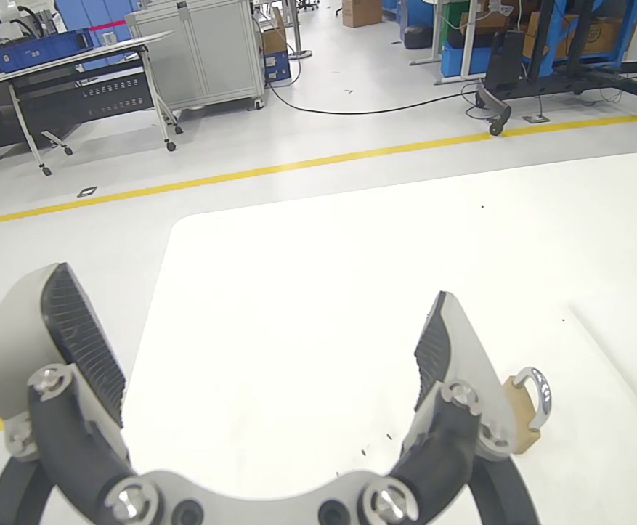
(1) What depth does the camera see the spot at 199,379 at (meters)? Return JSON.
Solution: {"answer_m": 0.31}
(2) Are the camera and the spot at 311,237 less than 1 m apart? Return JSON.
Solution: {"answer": true}
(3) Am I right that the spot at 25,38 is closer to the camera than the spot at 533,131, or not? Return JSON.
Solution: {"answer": false}
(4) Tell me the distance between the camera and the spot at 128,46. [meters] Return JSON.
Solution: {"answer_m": 2.19}
